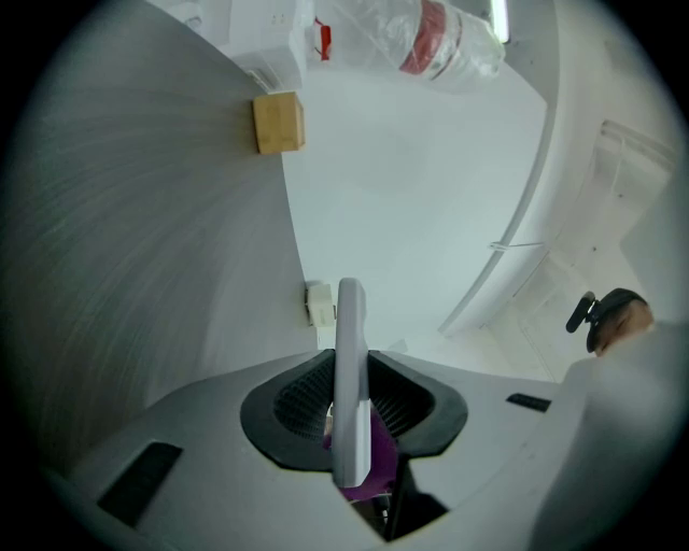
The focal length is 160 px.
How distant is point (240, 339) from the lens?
0.584 ft

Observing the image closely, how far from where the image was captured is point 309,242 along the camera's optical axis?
2.280 ft

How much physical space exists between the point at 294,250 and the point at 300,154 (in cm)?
35.3

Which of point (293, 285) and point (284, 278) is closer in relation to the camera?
point (284, 278)

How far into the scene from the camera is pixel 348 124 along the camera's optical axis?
0.410 metres

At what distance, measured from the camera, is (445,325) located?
1.657 metres

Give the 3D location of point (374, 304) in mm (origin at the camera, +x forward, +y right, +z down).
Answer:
(1099, 187, 215)

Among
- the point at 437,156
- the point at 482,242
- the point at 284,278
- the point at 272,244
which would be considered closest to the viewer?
the point at 272,244

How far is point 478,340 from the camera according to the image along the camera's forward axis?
1809 mm

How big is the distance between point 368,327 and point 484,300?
4.140 ft

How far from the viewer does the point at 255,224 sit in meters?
0.264

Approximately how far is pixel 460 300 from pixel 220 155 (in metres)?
1.794

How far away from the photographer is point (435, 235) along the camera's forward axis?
2.565 feet

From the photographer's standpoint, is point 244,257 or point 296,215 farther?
point 296,215

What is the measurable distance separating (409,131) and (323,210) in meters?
0.435

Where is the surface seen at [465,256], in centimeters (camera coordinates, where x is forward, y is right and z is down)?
(94.3, 79.5, -11.0)

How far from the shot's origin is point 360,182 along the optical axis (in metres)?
0.556

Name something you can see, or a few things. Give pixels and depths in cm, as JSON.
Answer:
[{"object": "remote control", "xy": [350, 355], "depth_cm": 9.7}]
